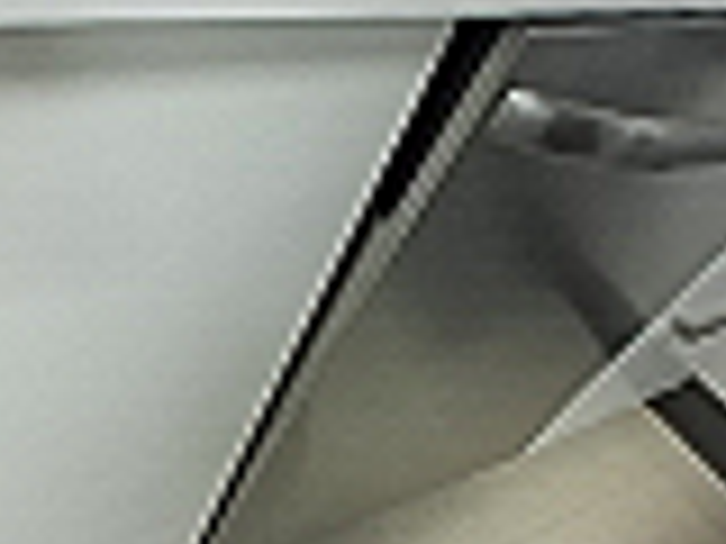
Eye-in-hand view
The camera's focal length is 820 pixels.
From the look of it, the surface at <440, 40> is 453 mm from the camera.
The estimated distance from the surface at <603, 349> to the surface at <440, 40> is 710 mm.
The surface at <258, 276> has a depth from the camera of 518 mm.
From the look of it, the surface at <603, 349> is 1079 mm from the camera.
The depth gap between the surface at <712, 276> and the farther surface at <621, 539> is 259 mm.
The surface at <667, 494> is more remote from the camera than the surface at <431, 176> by 1015 mm.
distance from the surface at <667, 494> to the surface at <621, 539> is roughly 172 mm
